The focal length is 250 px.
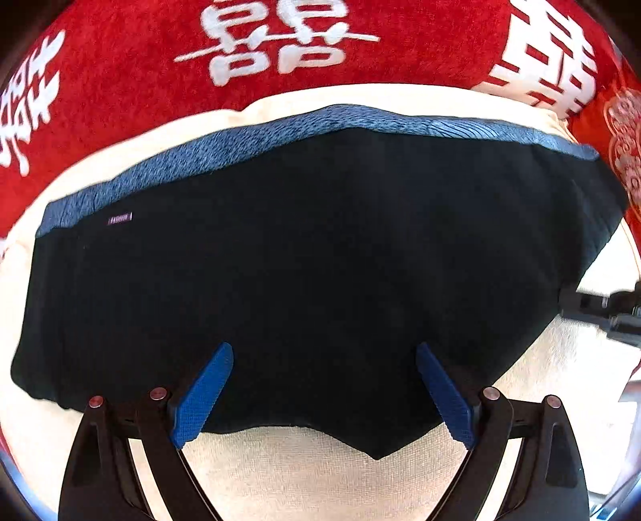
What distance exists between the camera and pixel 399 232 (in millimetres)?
135

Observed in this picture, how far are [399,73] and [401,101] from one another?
0.149 ft

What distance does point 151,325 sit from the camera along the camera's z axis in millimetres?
124

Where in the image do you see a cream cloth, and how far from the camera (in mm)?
(321, 481), 109 mm

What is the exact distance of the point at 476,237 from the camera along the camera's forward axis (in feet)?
0.442

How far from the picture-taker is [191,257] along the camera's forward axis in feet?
0.451

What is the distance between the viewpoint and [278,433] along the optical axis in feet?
0.393

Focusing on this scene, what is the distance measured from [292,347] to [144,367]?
0.097 meters

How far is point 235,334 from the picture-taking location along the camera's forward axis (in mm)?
123

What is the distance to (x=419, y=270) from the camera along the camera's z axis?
0.420ft

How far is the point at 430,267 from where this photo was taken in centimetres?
12.9

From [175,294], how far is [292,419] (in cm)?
9.7

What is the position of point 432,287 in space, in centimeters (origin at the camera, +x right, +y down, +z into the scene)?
(5.9, 0.8, 12.5)

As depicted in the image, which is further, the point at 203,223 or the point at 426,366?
the point at 203,223

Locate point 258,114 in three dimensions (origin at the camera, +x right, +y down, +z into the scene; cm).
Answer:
(-6.5, -16.0, 20.9)

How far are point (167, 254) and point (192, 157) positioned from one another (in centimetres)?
7.5

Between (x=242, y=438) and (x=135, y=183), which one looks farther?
(x=135, y=183)

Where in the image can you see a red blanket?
[132, 80]

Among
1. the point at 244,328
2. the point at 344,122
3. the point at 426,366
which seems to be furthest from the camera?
the point at 344,122
